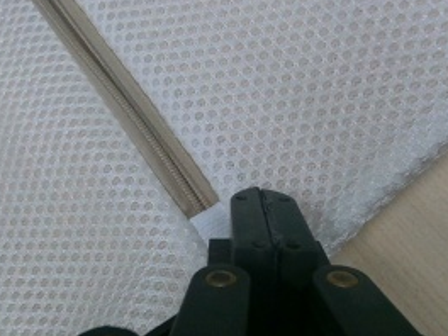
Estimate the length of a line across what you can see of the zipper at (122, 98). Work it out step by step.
Real size: about 1.2 cm
Edges: (110, 108), (139, 87)
Apparent size = sqrt((139 - 110)^2 + (108 - 87)^2) = 36 px
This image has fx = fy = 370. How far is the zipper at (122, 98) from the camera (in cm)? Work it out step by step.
Depth = focal length * real size / apparent size = 370 * 1.2 / 36 = 12.3 cm
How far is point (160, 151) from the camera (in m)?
0.120
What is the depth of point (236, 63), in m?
0.119
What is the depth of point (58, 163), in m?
0.126
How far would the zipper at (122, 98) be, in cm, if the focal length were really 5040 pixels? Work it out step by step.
Depth = focal length * real size / apparent size = 5040 * 1.2 / 36 = 168.0 cm
